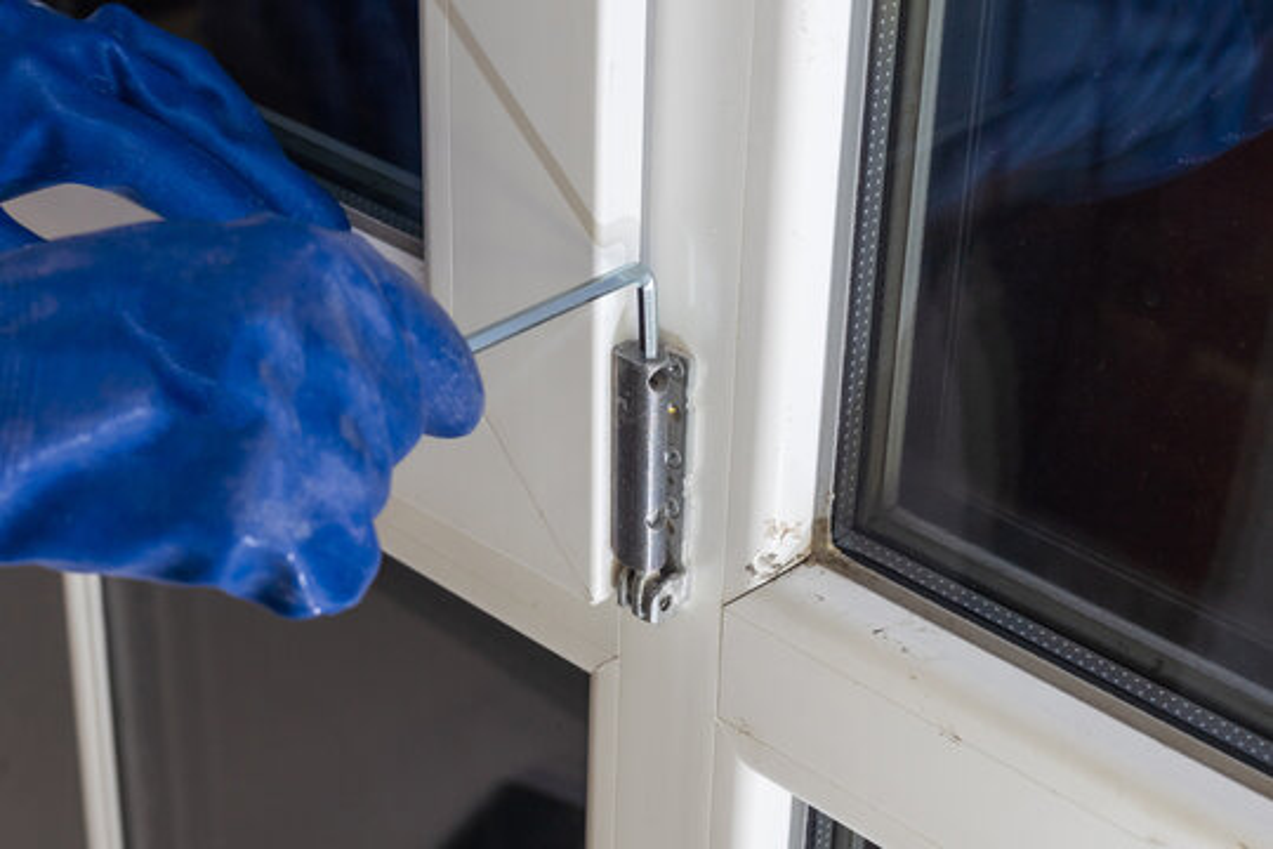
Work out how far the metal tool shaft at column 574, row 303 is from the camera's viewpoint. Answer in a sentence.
The depth of the metal tool shaft at column 574, row 303 is 736 mm.

